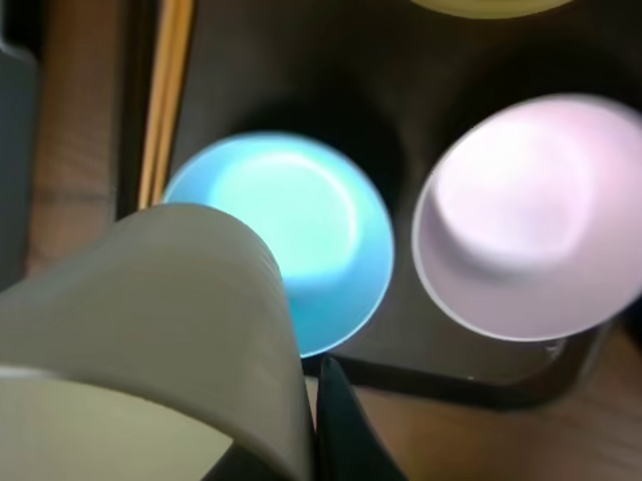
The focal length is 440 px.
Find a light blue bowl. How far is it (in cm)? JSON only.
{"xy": [277, 179], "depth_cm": 25.2}
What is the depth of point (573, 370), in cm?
28.1
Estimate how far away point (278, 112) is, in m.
0.244
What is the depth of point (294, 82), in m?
0.239
